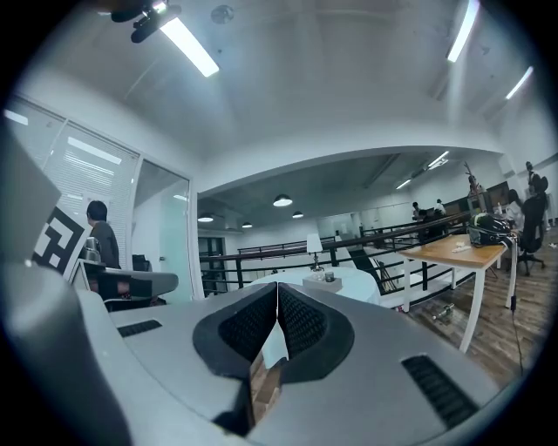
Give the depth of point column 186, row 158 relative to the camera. 1.903 meters.
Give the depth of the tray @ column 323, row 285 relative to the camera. 0.723 meters.
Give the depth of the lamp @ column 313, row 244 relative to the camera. 1.225 meters.
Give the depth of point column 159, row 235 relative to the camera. 2.065 meters.
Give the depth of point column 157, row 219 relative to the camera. 2.146 meters.
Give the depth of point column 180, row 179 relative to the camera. 1.929 meters.
